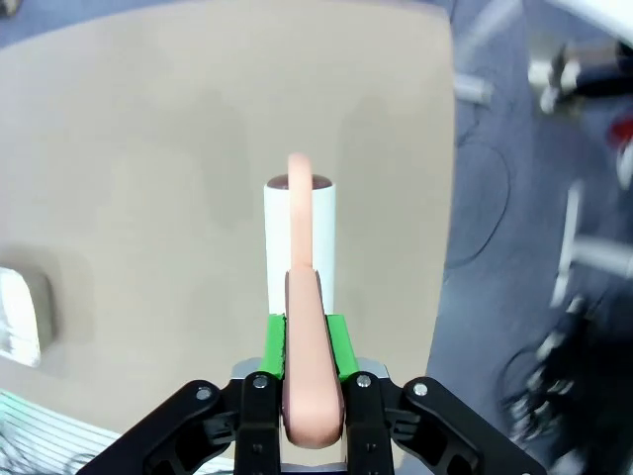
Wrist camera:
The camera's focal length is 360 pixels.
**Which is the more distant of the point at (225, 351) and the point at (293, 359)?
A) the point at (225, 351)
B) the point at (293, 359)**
A

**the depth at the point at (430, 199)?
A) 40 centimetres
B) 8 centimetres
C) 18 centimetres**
A

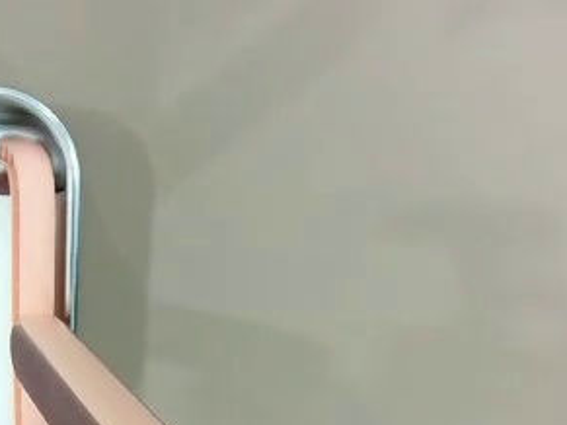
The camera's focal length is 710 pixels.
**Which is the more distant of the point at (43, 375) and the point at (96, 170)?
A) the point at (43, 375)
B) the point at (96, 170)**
B

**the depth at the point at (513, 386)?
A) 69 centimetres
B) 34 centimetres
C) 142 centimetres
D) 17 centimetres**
B

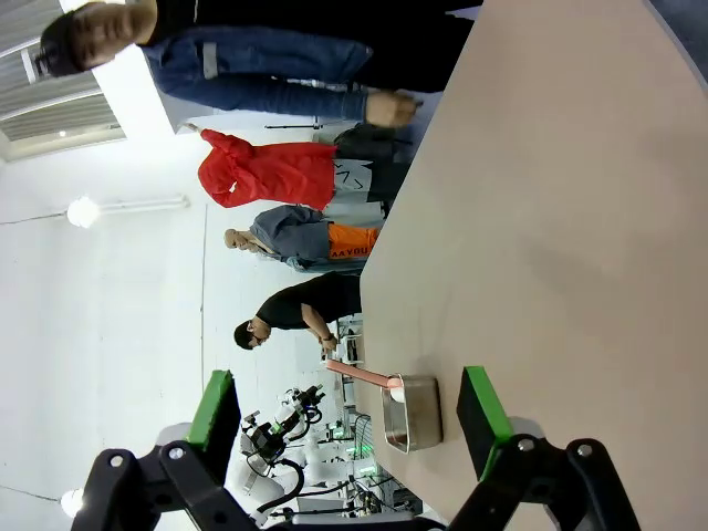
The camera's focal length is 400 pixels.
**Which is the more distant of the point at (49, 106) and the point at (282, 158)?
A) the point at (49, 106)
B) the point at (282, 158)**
A

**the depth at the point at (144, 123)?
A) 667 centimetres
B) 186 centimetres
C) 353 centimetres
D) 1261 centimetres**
C

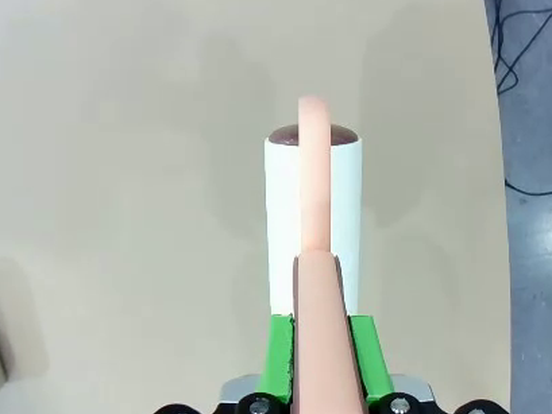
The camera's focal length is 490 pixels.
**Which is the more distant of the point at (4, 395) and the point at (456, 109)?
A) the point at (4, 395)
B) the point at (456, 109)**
A

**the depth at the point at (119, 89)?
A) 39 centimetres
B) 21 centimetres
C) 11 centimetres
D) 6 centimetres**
A

